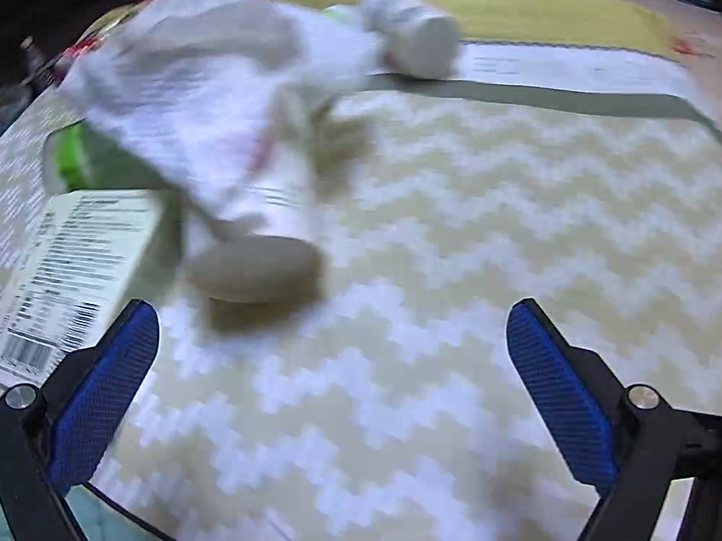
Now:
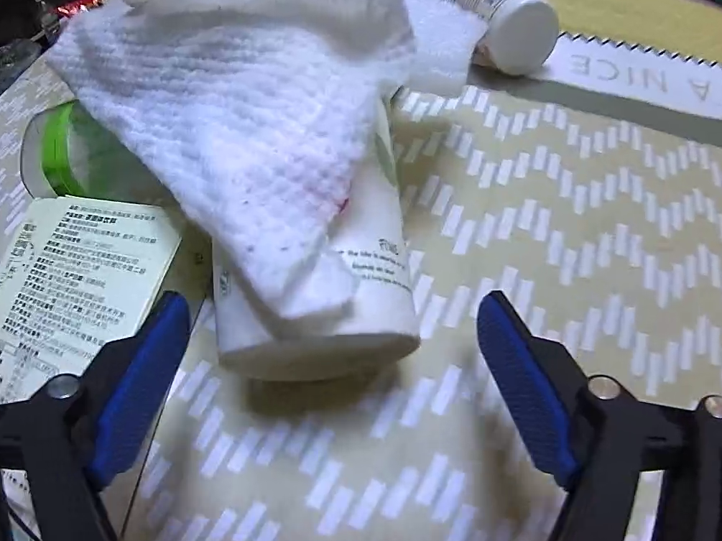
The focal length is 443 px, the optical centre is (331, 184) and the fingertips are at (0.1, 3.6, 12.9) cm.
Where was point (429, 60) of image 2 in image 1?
[320, 68]
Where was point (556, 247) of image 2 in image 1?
[448, 201]
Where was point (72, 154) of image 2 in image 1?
[82, 160]
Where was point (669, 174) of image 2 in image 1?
[558, 141]
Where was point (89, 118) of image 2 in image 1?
[94, 132]
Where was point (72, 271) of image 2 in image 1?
[85, 237]
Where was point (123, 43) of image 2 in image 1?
[117, 75]
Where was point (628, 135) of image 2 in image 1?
[523, 115]
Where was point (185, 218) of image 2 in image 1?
[166, 187]
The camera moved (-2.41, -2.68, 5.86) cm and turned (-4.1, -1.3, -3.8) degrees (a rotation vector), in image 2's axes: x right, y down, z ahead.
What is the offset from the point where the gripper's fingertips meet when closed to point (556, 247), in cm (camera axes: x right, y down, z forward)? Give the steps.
In image 1: (448, 201)
Lens distortion: too large to triangulate
Depth ≈ 15.2 cm
Right of the camera ≈ 8.6 cm
Down from the camera ≈ 2.4 cm
Offset = (right, down, depth) - fingertips = (8.6, 2.4, 15.2) - (0.1, 3.6, 12.9) = (8.5, -1.2, 2.3) cm
Between the fingers? no
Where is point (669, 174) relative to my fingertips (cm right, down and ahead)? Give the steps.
In image 1: (558, 141)
Lens distortion: too large to triangulate
Depth ≈ 16.5 cm
Right of the camera ≈ 16.1 cm
Down from the camera ≈ -0.5 cm
Offset = (right, down, depth) - fingertips = (16.1, -0.5, 16.5) - (0.1, 3.6, 12.9) = (16.0, -4.1, 3.6) cm
Between the fingers? no
